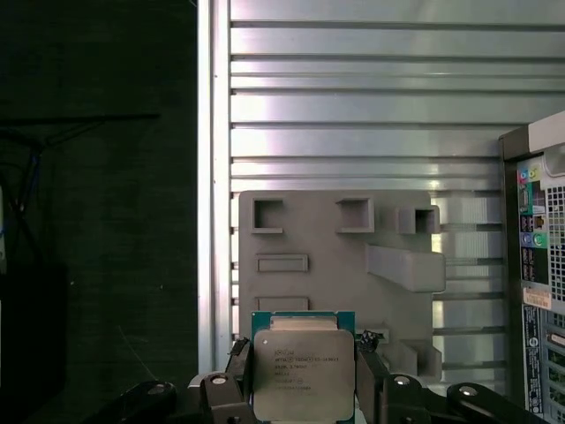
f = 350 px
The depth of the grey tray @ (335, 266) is 0.392 m.
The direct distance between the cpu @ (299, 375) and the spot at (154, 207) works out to 1.168 m.
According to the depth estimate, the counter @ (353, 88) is 0.406 m from the camera.
